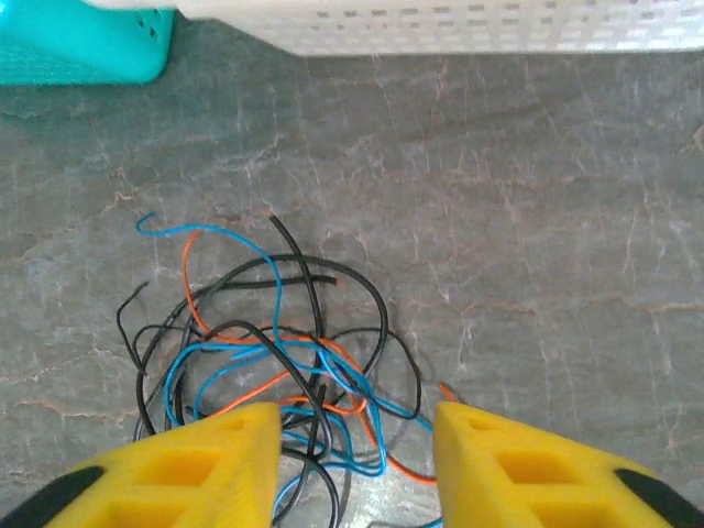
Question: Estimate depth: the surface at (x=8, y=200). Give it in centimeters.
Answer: 27.7 centimeters

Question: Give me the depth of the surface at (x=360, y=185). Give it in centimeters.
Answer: 20.9 centimeters

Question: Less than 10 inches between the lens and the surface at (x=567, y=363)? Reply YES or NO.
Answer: YES

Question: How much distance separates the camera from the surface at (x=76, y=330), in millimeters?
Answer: 252 millimeters

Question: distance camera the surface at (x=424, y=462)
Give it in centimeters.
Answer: 19.0 centimeters

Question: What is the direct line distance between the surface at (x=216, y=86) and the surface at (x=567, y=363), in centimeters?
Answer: 22.4 centimeters

